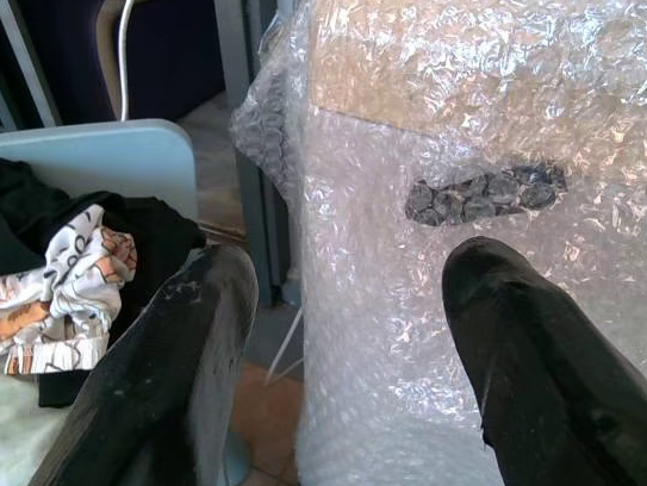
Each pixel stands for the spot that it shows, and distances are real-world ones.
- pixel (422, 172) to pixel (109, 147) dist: 37.3cm
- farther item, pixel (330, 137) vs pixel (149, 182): pixel (149, 182)
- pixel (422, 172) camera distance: 17.5cm
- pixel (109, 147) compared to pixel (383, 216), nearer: pixel (383, 216)
